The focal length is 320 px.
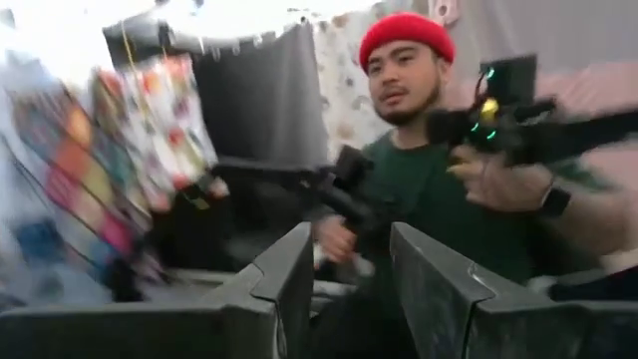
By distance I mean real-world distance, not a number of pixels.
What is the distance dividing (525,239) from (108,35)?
317.0 cm

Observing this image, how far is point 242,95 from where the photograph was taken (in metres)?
2.195

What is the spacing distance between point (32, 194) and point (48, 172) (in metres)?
0.340

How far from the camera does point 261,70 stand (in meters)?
2.122

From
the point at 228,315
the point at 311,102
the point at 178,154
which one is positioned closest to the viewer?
the point at 228,315

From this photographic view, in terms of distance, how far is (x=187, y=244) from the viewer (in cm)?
276.1

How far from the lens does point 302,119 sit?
2123mm

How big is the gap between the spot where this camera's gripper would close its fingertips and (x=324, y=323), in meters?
0.905

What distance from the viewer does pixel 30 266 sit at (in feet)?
9.743

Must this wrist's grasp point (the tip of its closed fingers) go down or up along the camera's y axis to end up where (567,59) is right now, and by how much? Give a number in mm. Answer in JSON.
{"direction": "up", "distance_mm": 578}

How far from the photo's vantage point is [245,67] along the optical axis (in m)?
2.146

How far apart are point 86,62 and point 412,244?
3.302 m

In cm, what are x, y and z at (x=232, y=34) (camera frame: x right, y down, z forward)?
(-64.0, -106.0, 229.7)

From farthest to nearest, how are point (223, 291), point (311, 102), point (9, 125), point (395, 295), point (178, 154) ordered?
point (9, 125)
point (178, 154)
point (311, 102)
point (395, 295)
point (223, 291)

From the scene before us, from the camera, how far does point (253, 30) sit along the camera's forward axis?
223.6 cm

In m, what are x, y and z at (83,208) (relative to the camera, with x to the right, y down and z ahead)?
(-2.094, 0.230, 2.798)

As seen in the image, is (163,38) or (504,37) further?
(163,38)

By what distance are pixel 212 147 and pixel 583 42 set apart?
2.200 metres

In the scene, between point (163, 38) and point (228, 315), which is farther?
point (163, 38)

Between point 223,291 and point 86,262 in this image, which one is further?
point 86,262

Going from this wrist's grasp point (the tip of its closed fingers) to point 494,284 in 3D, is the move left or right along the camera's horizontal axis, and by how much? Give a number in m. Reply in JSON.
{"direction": "right", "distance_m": 0.025}

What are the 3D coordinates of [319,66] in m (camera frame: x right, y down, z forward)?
(-0.017, -0.728, 2.020)

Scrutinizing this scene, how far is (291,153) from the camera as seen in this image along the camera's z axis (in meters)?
2.195

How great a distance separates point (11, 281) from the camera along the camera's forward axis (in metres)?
2.663

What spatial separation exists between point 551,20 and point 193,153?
2264 millimetres

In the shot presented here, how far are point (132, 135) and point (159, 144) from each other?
0.245 metres

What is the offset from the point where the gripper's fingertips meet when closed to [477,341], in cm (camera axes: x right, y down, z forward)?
(1.8, 1.0, -5.2)
